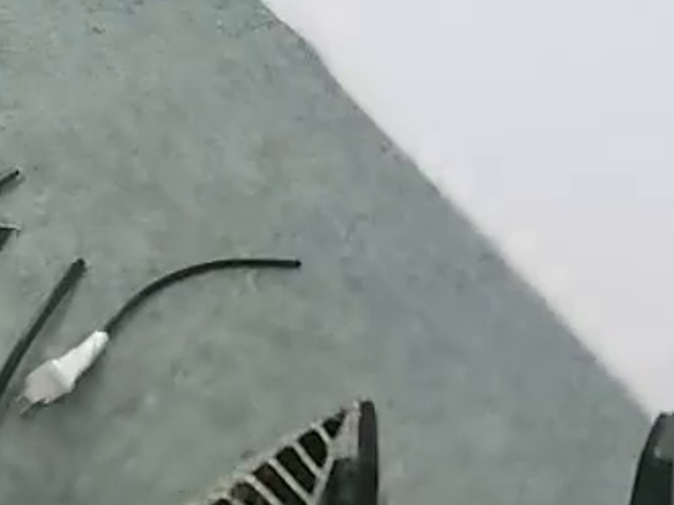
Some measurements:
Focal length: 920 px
* **the plug located at (60, 371) depth from viewpoint (m):** 0.405
* **camera range gap the spot at pixel (347, 115) over the spot at pixel (581, 495) (m):** 0.109
* **the spot at pixel (123, 90) z distance from camera (m):** 0.542
* **the spot at pixel (347, 115) to the spot at pixel (440, 440) straight line (m):** 0.230
* **depth to the spot at pixel (25, 1) (m):** 0.555
